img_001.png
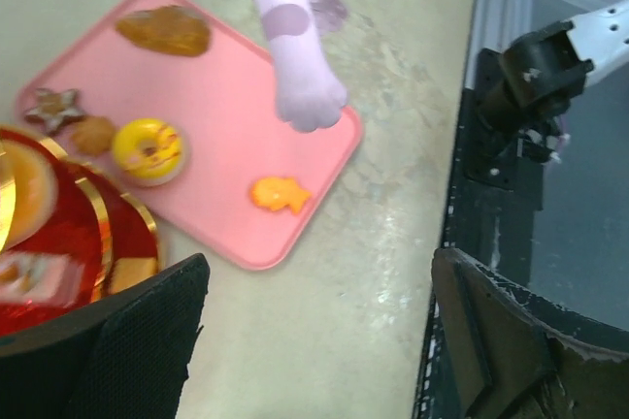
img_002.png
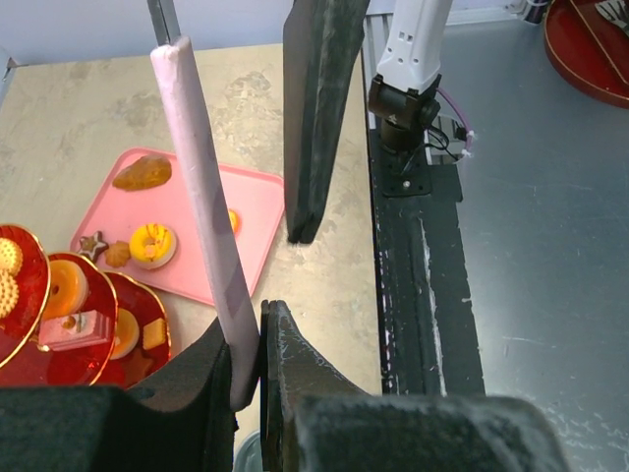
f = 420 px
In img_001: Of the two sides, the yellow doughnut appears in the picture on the left.
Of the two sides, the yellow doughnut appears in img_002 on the left.
